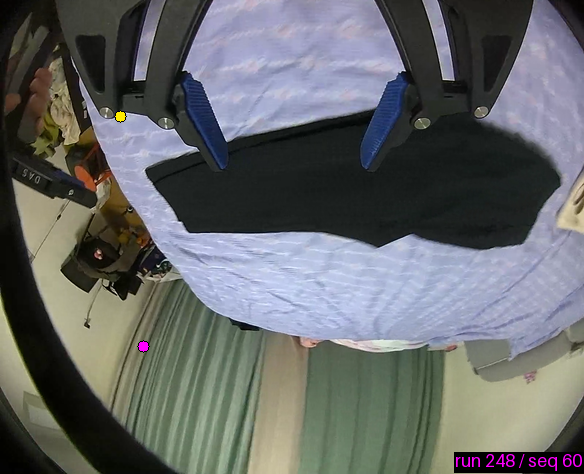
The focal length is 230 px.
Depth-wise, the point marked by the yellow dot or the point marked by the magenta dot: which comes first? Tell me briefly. The point marked by the yellow dot is closest.
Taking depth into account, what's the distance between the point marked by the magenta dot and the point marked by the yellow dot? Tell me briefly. That's roughly 92.0 in.
